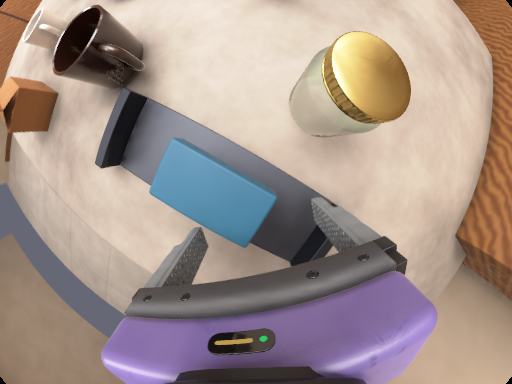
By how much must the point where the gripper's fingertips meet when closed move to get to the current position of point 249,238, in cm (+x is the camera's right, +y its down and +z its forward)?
(-0.8, 1.1, -1.0)

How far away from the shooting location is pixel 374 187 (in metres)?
0.22

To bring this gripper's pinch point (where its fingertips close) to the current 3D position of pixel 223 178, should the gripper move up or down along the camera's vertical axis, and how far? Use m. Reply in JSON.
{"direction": "up", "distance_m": 0.043}

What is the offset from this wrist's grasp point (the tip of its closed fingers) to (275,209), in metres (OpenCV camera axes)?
(0.022, -0.011, 0.045)

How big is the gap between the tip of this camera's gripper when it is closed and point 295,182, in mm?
73

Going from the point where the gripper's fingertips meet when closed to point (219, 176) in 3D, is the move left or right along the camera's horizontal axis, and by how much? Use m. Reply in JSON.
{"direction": "left", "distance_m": 0.033}

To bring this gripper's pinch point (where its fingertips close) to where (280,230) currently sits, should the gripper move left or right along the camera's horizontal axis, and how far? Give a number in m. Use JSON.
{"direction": "right", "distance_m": 0.029}

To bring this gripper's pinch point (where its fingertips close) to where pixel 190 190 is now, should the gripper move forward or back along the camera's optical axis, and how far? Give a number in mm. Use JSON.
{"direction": "back", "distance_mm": 20}

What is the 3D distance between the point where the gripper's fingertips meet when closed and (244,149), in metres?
0.09

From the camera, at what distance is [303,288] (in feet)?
0.18

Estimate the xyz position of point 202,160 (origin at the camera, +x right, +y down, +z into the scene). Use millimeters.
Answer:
(-46, -27, 157)

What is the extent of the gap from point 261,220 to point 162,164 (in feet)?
0.34

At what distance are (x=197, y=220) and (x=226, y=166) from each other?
0.06 meters

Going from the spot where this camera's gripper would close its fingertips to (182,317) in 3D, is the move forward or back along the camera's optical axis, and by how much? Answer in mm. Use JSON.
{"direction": "back", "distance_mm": 128}

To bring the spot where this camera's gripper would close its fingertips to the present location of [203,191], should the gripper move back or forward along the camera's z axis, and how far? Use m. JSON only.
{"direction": "back", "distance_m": 0.020}

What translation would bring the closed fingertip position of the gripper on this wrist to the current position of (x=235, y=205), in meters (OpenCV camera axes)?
(-0.020, -0.020, -0.017)

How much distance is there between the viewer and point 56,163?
21.3 centimetres

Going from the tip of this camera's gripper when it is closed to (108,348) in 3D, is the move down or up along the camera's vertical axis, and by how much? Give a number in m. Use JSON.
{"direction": "down", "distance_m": 0.022}

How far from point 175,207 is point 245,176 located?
0.235 feet

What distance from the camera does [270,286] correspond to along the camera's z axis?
0.06m
